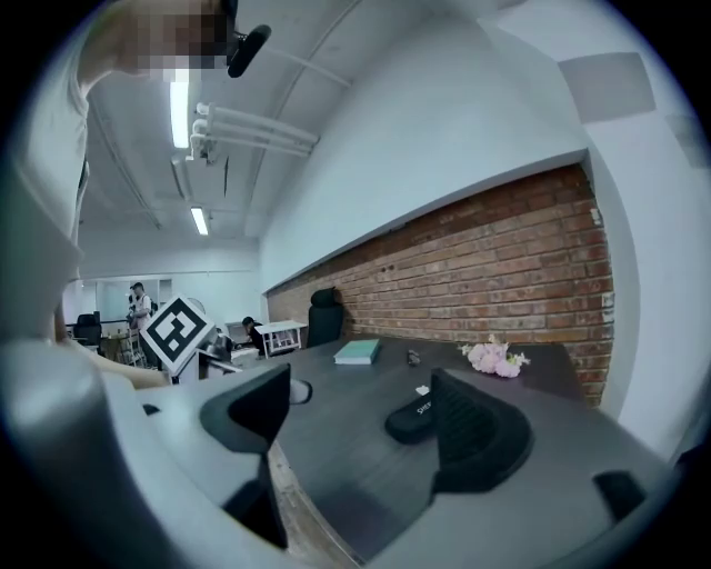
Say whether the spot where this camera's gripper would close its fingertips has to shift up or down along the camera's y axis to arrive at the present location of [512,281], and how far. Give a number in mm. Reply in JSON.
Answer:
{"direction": "up", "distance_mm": 66}

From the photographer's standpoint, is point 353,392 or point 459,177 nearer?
point 353,392

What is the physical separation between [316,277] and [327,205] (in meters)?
0.809

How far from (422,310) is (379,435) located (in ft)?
2.293

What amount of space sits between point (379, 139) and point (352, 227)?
0.610 meters

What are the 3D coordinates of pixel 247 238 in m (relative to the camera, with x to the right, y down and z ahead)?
(-3.055, -1.281, 4.013)

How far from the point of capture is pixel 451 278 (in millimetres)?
753

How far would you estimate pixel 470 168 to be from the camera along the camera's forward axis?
52.0 cm

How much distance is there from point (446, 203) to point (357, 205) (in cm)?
57.9

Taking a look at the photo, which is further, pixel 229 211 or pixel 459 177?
pixel 229 211

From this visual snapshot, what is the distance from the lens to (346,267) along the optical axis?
1.403 m

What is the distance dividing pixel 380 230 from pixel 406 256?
0.708 feet

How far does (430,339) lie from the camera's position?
84.1cm

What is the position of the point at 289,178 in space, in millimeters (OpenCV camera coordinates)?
(-1058, -1637, 2204)

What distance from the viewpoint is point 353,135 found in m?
1.043

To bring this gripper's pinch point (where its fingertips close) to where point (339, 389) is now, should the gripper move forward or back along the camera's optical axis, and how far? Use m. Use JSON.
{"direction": "forward", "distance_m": 0.378}

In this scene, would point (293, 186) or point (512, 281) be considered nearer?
point (512, 281)

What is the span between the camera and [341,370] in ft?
2.061

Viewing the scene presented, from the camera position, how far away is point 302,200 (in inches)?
69.29

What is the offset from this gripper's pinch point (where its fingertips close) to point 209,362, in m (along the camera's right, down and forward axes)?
(-0.140, 0.024, 0.017)

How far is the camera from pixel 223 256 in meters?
3.636

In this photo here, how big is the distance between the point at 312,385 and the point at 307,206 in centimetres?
170.1

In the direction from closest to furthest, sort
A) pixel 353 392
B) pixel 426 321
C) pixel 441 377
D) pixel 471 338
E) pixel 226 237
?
pixel 441 377
pixel 353 392
pixel 471 338
pixel 426 321
pixel 226 237

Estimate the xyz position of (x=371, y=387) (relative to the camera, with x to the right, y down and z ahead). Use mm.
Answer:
(42, 325, 480)

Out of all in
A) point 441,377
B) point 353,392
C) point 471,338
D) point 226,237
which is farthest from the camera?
point 226,237

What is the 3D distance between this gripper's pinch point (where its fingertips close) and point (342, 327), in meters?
1.412

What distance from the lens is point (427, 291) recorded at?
0.855m
